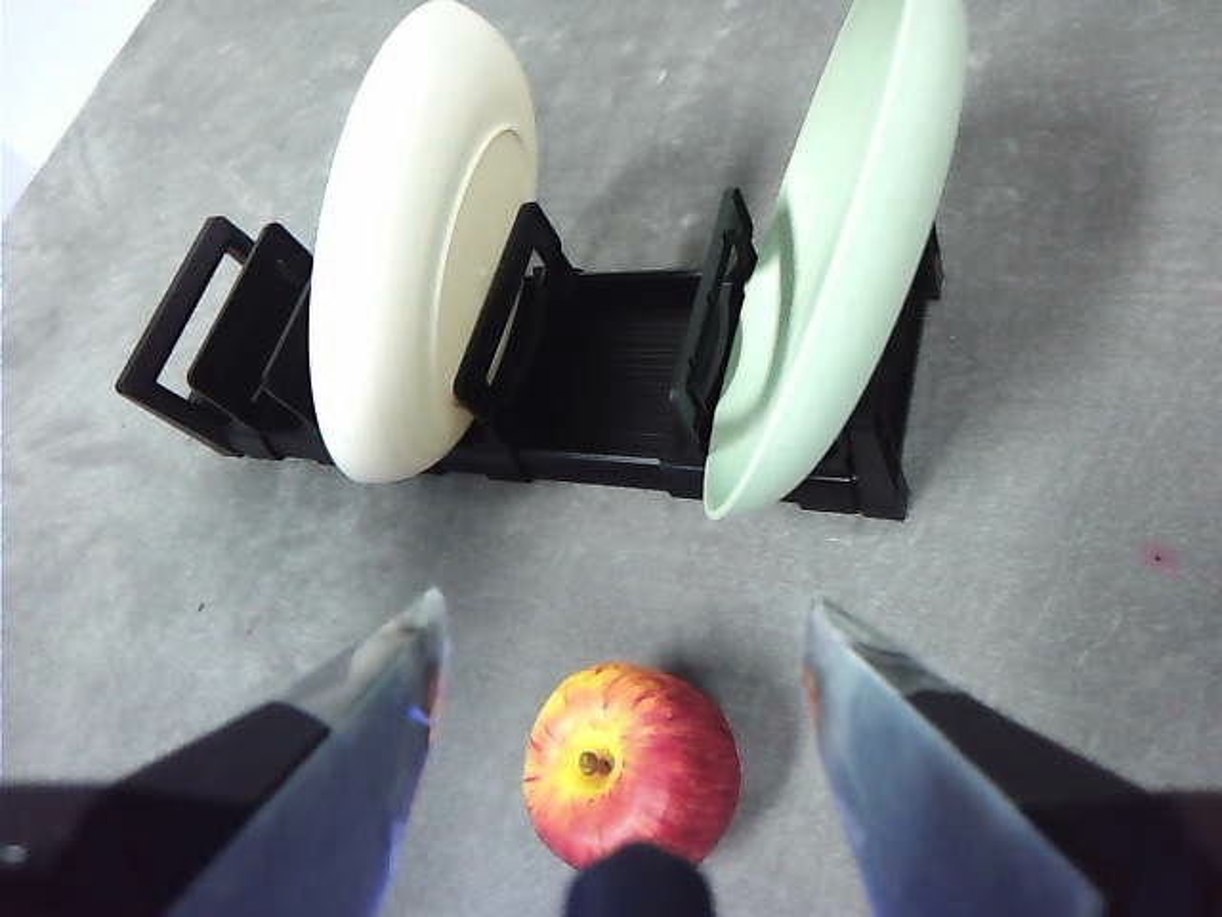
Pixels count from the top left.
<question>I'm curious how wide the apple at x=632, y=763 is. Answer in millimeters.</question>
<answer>72mm</answer>
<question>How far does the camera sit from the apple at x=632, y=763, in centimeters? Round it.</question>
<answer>27cm</answer>
